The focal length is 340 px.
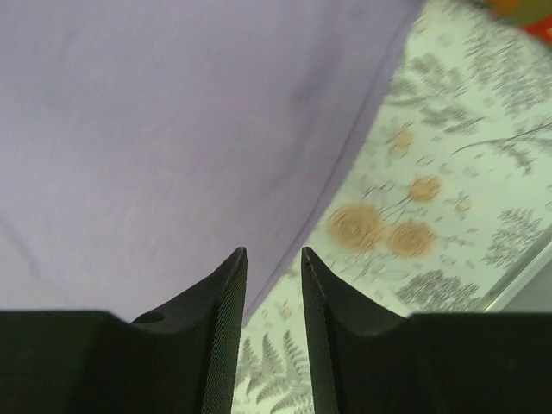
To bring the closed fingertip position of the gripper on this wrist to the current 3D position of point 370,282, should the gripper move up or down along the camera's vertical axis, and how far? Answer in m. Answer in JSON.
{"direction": "down", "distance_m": 0.037}

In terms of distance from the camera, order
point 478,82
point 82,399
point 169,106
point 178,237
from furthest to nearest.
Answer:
1. point 178,237
2. point 169,106
3. point 478,82
4. point 82,399

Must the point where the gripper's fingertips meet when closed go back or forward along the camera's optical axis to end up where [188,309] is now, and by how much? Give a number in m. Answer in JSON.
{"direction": "back", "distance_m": 0.068}

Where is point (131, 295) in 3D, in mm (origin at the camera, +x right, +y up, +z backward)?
(-130, -76, -302)

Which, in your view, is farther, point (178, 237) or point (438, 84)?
point (178, 237)

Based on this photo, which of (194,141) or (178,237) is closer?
(194,141)

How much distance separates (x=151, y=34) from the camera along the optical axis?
22.5 centimetres

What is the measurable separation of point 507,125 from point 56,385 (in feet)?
0.842

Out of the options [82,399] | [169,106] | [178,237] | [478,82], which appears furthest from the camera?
[178,237]

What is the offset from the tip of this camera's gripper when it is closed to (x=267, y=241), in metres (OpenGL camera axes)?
(-0.005, -0.005, -0.115)

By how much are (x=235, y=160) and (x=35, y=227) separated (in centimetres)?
19.2

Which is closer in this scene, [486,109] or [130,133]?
[486,109]

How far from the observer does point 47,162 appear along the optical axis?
269 mm

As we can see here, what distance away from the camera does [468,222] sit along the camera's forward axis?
0.776 feet

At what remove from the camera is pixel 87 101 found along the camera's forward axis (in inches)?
9.74

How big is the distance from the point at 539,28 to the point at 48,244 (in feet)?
1.266

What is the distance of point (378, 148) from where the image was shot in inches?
9.02

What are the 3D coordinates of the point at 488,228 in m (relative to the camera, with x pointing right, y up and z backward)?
(0.149, -0.013, -0.236)

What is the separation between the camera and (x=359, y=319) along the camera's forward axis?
7.3cm

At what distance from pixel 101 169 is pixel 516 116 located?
0.965 feet

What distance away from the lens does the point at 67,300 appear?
0.315m

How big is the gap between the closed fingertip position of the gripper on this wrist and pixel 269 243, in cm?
11.6

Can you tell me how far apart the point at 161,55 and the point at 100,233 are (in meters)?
0.154

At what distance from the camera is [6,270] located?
314 mm

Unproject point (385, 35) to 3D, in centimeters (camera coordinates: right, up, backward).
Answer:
(6.7, 10.7, -20.6)

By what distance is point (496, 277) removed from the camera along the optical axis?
247 mm

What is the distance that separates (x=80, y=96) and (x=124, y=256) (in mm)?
131
